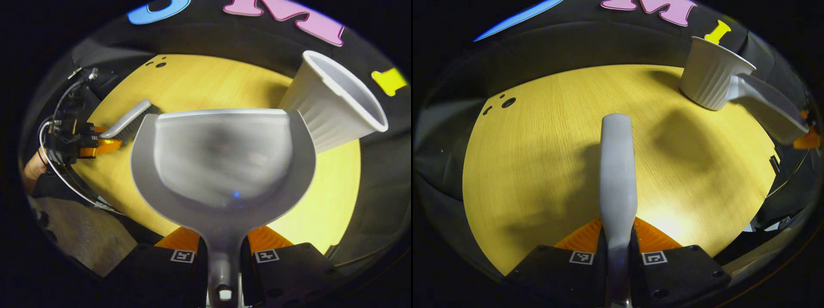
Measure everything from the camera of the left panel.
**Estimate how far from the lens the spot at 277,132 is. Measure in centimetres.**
15.3cm.

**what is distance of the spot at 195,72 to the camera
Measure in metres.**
0.443m.

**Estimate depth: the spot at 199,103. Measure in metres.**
0.367m.

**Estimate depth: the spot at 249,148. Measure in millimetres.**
157mm.

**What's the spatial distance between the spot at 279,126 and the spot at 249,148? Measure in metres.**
0.053m.

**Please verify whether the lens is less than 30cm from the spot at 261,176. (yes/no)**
Yes.

